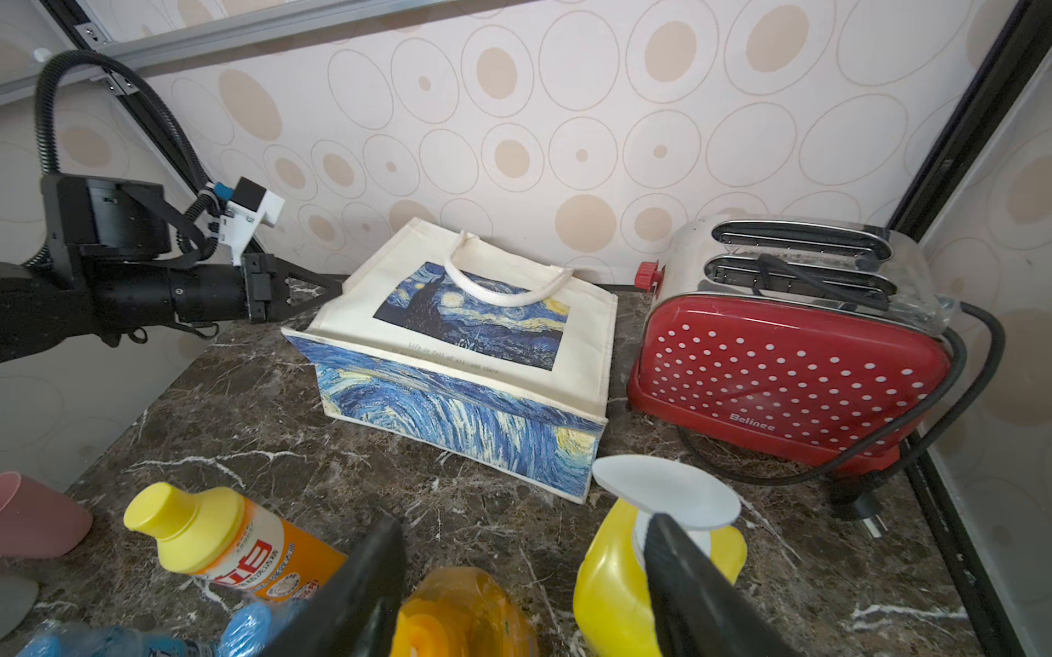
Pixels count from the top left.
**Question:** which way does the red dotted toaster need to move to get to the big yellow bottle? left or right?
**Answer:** Left

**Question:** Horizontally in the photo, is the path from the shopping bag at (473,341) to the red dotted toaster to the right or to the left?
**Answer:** Right

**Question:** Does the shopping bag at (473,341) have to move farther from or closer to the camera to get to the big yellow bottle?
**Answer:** Closer

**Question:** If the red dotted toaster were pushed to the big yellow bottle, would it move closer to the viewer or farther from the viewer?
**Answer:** Closer

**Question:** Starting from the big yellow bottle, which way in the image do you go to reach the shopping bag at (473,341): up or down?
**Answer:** Up

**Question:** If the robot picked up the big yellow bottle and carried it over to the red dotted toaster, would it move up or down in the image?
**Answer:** Up

